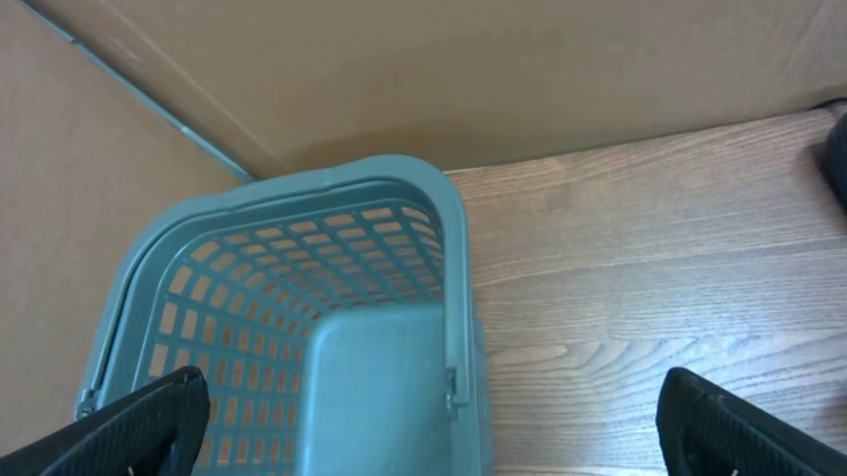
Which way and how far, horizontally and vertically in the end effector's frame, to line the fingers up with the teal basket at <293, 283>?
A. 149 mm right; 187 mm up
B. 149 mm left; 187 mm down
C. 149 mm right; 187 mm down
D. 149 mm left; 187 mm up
B
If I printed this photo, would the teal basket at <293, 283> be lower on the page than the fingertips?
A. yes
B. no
B
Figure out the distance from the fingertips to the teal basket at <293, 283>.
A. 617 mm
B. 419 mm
B
